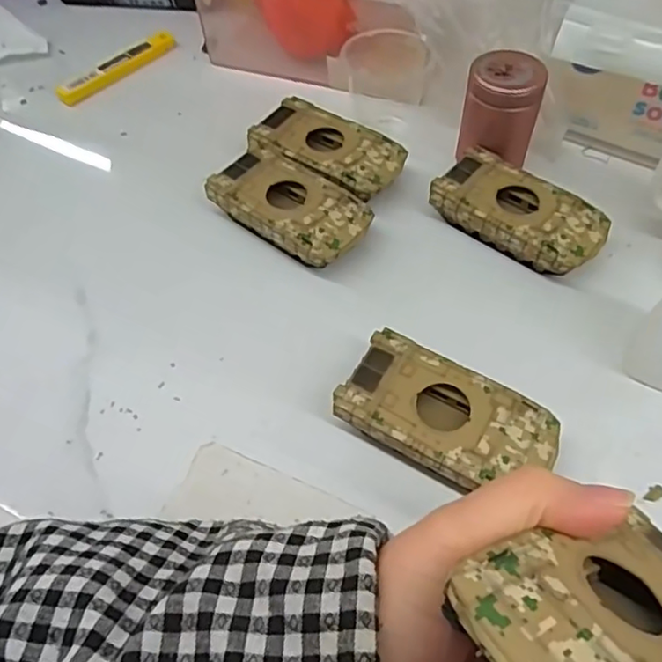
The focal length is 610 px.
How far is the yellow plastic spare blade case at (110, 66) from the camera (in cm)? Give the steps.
Edges: (60, 100), (173, 36)
Actual size: about 9.9 cm
Size in the image = sqrt((173 - 60)^2 + (100 - 36)^2) = 130 px
Depth = focal length * actual size / size in the image = 610 * 9.9 / 130 = 46.5 cm
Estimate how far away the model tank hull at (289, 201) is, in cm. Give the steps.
Edges: (227, 166), (354, 244)
Actual size: about 8.9 cm
Size in the image = sqrt((354 - 227)^2 + (244 - 166)^2) = 149 px
Depth = focal length * actual size / size in the image = 610 * 8.9 / 149 = 36.4 cm
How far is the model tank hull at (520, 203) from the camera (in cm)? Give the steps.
Edges: (444, 174), (596, 255)
Actual size: about 10.1 cm
Size in the image = sqrt((596 - 444)^2 + (255 - 174)^2) = 172 px
Depth = focal length * actual size / size in the image = 610 * 10.1 / 172 = 35.8 cm
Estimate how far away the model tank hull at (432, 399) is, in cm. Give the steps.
Edges: (358, 363), (551, 469)
Actual size: about 10.3 cm
Size in the image = sqrt((551 - 358)^2 + (469 - 363)^2) = 220 px
Depth = focal length * actual size / size in the image = 610 * 10.3 / 220 = 28.6 cm
